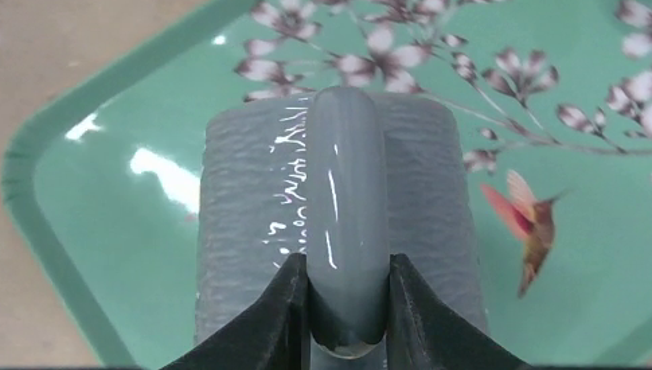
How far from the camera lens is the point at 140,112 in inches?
13.91

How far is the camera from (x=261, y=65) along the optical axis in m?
0.355

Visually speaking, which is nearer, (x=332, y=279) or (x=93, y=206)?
(x=332, y=279)

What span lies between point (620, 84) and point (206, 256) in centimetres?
28.4

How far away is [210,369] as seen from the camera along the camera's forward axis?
77 mm

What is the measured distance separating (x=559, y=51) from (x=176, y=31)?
229 millimetres

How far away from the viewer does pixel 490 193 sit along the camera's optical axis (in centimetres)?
33.4

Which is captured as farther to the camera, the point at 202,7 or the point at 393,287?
the point at 202,7

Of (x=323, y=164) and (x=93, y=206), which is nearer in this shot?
(x=323, y=164)

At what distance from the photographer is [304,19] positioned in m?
0.359

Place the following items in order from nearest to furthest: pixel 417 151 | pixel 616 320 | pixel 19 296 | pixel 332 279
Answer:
pixel 332 279
pixel 417 151
pixel 616 320
pixel 19 296

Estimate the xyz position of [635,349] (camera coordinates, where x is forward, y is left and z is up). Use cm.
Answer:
(30.9, -17.0, -9.0)

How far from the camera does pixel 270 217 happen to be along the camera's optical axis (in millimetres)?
165

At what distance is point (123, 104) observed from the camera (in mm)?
355

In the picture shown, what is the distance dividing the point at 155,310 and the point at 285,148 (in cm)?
20.0

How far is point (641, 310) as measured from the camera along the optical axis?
31.9 centimetres

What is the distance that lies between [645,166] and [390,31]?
0.561 ft

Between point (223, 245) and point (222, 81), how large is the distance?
0.205 m

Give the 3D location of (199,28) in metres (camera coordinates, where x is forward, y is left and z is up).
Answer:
(0.356, 0.075, 0.093)

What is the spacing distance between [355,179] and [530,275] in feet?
0.762

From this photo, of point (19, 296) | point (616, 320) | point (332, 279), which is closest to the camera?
point (332, 279)

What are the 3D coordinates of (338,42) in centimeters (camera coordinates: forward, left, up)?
(35.5, -0.8, 8.6)

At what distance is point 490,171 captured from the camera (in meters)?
0.337
